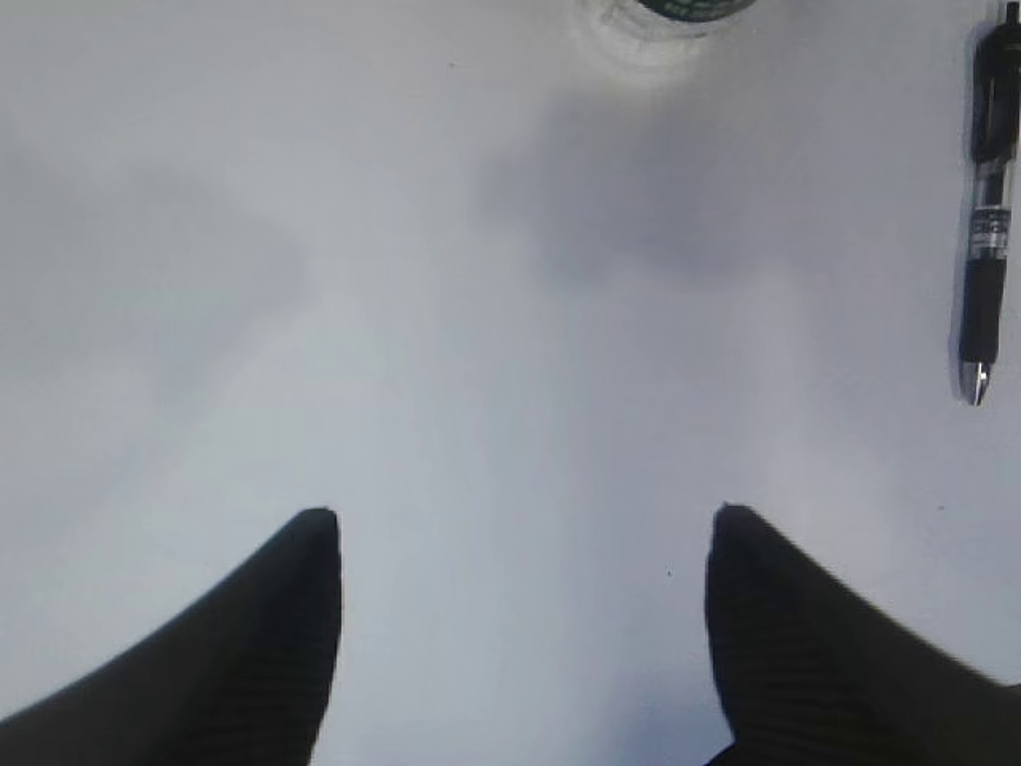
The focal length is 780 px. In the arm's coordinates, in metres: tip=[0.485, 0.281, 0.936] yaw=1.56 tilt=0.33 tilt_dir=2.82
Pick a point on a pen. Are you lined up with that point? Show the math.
Pen: at (989, 209)
Where the gripper would land: (472, 421)
Error right in the image ~ 0.189 m
Error up in the image ~ 0.079 m
Image right, in the arm's axes = (cos(yaw), sin(yaw)) = (cos(1.56), sin(1.56)) = (0.011, 1.000)
Image up, in the arm's axes = (-sin(yaw), cos(yaw)) = (-1.000, 0.011)
Move = error right * image right + error up * image up = 0.189 * (0.011, 1.000) + 0.079 * (-1.000, 0.011) = (-0.077, 0.190) m
New position = tip + move = (0.485, 0.281) + (-0.077, 0.190) = (0.408, 0.471) m
Length of the move = sqrt((-0.077)**2 + 0.190**2) = 0.205 m
Lined up (within 0.02 m)? 0.205 >= 0.02, so no
